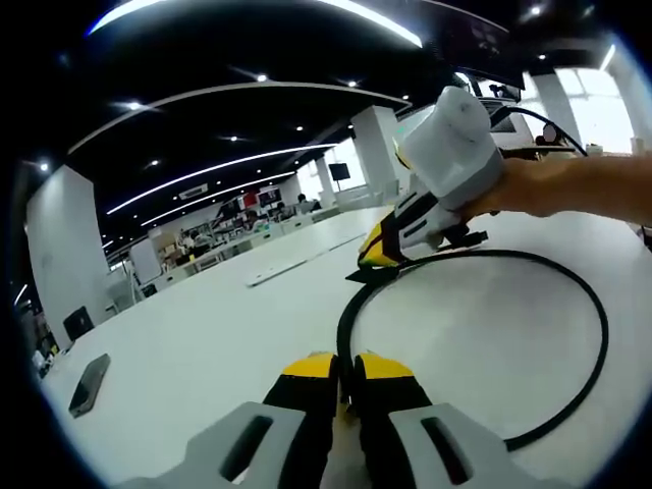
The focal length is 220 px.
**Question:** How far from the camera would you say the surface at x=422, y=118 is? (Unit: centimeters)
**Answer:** 11.6 cm

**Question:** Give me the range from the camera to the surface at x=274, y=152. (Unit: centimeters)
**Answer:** 501.9 cm

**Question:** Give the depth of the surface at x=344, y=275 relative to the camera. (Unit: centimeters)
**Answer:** 29.8 cm

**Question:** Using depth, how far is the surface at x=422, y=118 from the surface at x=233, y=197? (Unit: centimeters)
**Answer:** 663.0 cm

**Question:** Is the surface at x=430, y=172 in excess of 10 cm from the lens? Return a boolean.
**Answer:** True

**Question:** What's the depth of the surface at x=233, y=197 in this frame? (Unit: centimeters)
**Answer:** 567.3 cm

